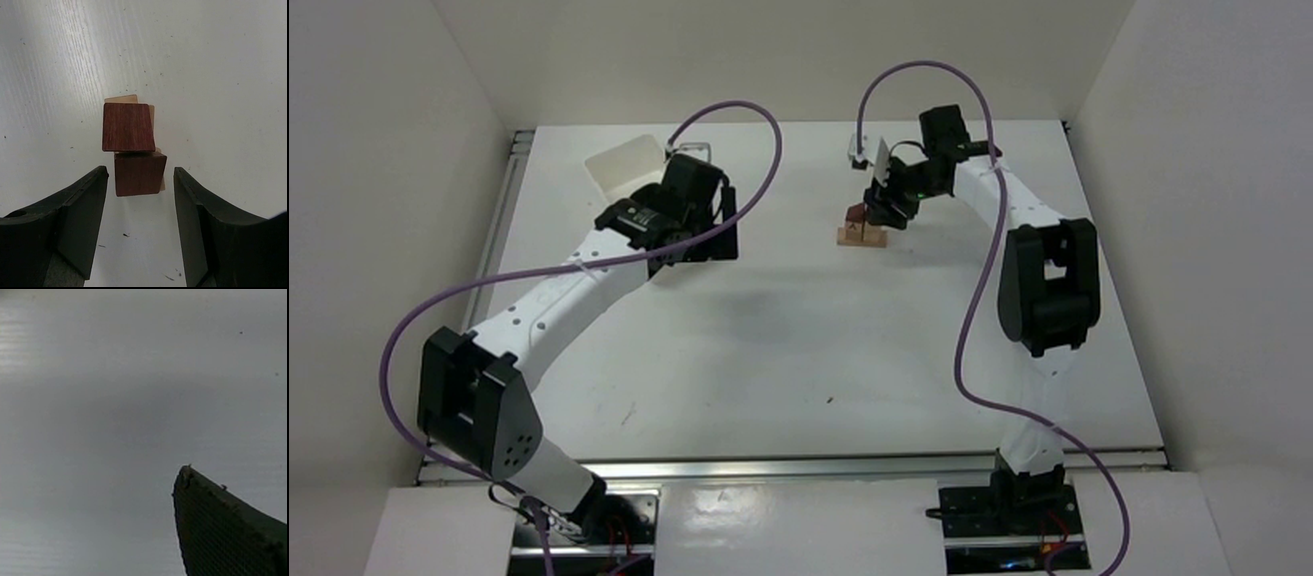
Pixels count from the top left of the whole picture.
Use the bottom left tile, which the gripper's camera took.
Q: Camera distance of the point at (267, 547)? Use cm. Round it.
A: 9 cm.
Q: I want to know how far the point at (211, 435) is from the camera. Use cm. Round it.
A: 33 cm.
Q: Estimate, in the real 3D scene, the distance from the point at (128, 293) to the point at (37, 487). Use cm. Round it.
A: 12 cm.
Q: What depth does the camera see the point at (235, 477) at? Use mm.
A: 332 mm.
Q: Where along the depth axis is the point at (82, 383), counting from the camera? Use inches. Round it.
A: 12 in.
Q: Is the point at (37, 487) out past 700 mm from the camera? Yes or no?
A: No.
